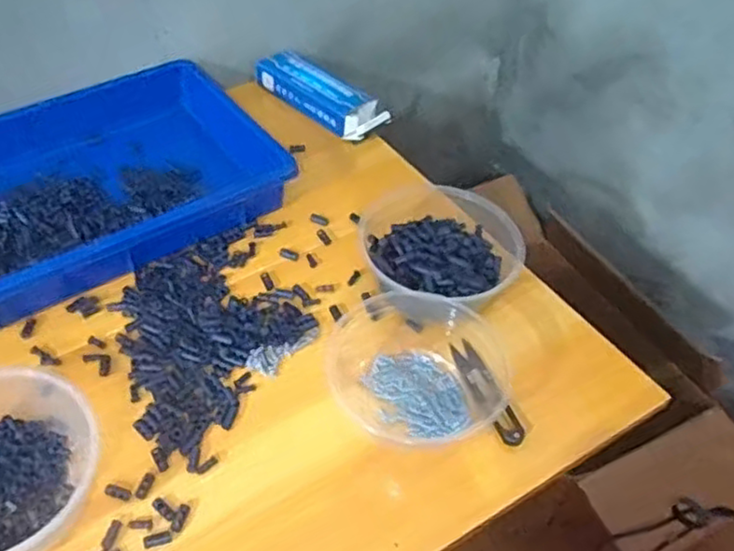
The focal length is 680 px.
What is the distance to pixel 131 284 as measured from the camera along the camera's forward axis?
61.9cm

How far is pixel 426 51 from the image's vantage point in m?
1.015

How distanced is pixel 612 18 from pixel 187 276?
67.9 cm

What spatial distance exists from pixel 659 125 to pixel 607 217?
188 millimetres

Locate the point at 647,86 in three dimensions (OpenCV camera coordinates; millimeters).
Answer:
(372, -253, 944)

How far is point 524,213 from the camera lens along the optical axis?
1166 millimetres

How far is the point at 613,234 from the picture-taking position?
1.117 meters

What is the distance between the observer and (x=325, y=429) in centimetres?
53.2

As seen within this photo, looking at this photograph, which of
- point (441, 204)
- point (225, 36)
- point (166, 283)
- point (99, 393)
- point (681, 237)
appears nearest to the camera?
point (99, 393)

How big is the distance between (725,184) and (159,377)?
2.477 ft

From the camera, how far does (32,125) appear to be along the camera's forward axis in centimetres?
74.0

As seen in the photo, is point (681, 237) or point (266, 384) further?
point (681, 237)

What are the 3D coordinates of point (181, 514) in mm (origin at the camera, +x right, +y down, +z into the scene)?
(-133, 170, 479)

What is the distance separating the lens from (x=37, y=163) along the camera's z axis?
2.329ft

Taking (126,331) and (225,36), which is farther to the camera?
(225,36)

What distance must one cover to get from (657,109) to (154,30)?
65.9cm

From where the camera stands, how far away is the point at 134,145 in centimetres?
75.8

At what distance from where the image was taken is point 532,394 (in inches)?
22.99

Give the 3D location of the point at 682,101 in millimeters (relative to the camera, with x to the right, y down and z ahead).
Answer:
(404, -225, 916)

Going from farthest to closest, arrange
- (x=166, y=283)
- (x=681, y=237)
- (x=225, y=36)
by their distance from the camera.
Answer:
(x=681, y=237) → (x=225, y=36) → (x=166, y=283)

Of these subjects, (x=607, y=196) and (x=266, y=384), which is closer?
(x=266, y=384)

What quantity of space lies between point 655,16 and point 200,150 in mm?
600
